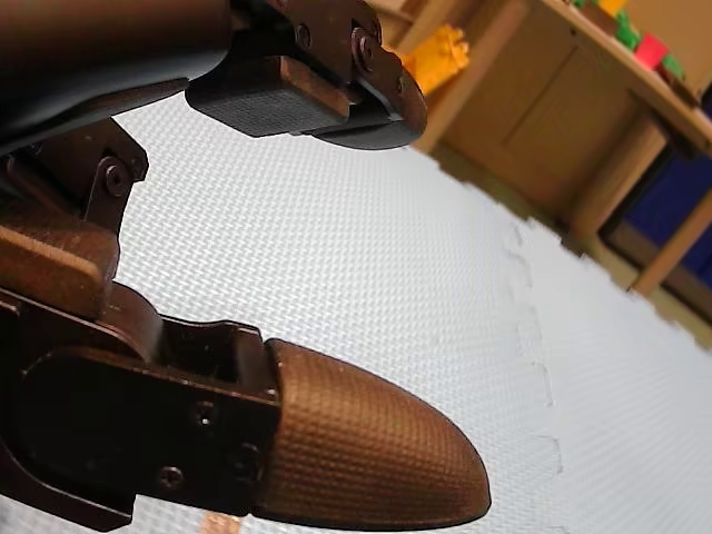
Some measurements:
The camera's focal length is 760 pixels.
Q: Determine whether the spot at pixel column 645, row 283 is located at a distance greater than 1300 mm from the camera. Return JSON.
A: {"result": true}
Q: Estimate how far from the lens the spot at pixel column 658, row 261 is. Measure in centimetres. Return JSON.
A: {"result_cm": 181.0}
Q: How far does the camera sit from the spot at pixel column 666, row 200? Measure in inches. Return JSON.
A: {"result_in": 100.6}
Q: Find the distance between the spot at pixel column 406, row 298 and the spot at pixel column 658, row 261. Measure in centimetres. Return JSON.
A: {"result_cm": 169.8}
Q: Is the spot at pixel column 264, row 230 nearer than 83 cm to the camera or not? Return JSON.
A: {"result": true}
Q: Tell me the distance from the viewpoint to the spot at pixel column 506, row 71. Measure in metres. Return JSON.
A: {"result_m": 2.508}
